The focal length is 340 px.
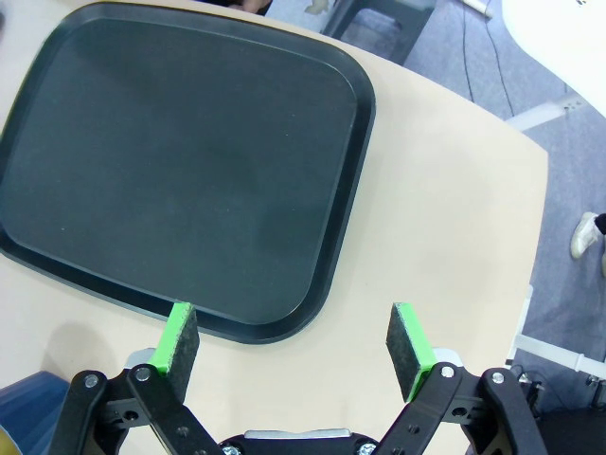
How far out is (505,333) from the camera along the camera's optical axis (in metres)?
0.32

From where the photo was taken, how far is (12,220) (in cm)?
24.1

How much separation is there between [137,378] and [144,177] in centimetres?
21.4

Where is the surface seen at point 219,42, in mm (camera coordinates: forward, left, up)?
(272, 77, 177)

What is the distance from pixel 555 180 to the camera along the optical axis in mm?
1346

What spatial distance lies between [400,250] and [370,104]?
5.18 inches

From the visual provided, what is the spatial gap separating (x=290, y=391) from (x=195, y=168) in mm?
208

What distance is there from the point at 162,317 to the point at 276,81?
0.726 feet

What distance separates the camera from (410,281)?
300 mm

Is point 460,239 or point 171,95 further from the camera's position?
point 460,239

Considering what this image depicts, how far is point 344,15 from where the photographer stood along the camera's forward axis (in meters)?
0.92

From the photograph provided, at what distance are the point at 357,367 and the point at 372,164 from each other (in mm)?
182

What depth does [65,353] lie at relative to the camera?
25.1cm

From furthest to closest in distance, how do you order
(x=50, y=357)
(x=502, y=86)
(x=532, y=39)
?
(x=502, y=86) > (x=532, y=39) > (x=50, y=357)

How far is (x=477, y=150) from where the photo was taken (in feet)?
1.03

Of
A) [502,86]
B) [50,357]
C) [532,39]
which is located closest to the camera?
[50,357]

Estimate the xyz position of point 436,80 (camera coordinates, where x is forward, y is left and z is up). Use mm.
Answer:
(1268, -561, 655)

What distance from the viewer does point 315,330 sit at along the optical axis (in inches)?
11.30

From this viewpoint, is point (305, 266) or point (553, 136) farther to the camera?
point (553, 136)

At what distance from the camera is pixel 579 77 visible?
0.35m

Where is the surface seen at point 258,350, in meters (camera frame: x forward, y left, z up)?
(0.279, 0.039, -0.097)

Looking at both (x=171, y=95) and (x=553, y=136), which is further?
(x=553, y=136)

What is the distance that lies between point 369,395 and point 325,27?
1.19 meters
